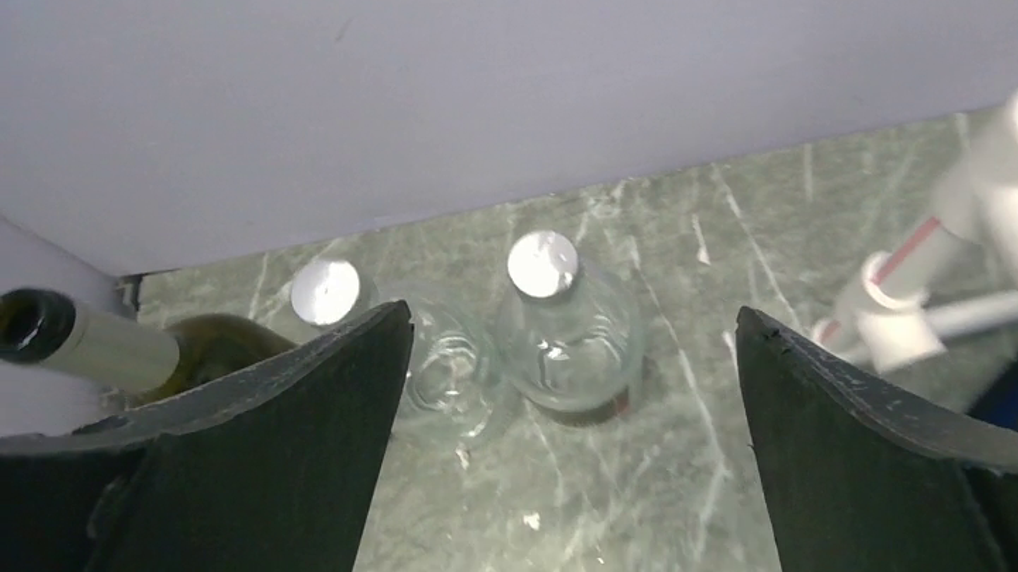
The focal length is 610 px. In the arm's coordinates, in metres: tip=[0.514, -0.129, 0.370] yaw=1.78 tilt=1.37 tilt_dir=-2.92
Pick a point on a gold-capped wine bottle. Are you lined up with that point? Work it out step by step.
Gold-capped wine bottle: pixel (64, 336)
Spot straight below the gripper: (609, 485)
Gap right in the image ≈ -0.199 m
Gap up in the image ≈ 0.020 m
Image right, in the arm's axes = (cos(yaw), sin(yaw)) = (cos(1.78), sin(1.78)) = (-0.208, 0.978)
Image up, in the arm's axes = (-sin(yaw), cos(yaw)) = (-0.978, -0.208)
Move = gap right × image right + gap up × image up = -0.199 × (-0.208, 0.978) + 0.020 × (-0.978, -0.208) = (0.022, -0.199) m
Target = tip + move = (0.514, -0.129) + (0.022, -0.199) = (0.536, -0.328) m
Length of the move = √(0.022² + (-0.199)²) = 0.200 m
Lined up (within 0.02 m)? 0.200 ≥ 0.02, so no
